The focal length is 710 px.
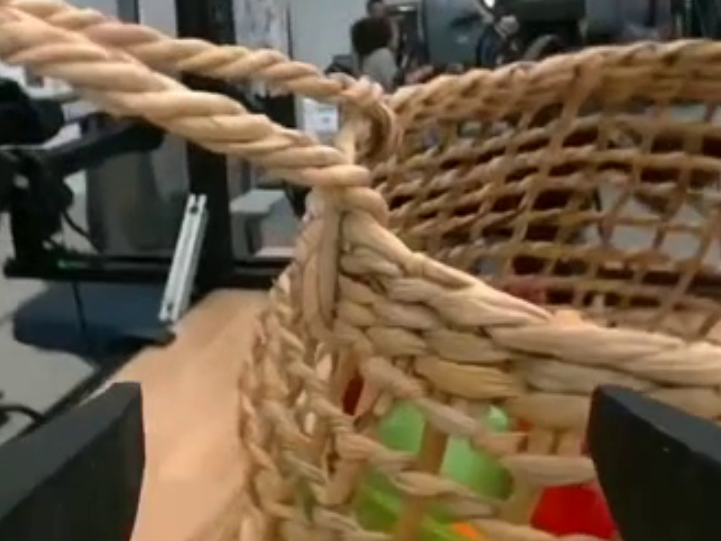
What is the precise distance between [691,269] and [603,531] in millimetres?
301

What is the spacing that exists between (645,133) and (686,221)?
7.0cm

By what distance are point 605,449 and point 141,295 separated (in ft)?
2.69

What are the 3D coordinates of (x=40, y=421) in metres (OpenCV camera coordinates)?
(-0.236, 0.111, 0.506)

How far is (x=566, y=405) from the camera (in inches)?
5.73

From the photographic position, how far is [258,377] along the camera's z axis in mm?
252

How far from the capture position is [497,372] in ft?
0.50

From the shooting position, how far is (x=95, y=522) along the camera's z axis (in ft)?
0.27

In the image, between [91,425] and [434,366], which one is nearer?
[91,425]

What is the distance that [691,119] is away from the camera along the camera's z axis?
36.6cm

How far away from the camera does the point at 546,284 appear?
1.416ft

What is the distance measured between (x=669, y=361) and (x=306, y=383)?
109mm

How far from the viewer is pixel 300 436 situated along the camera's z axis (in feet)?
0.71

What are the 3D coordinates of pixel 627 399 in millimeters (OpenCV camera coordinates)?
(37, 18, 102)

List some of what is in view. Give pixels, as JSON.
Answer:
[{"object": "basket", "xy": [603, 328]}]

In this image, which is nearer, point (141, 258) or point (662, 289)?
point (662, 289)

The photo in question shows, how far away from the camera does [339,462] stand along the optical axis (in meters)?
0.19

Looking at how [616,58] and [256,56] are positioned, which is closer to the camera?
[256,56]
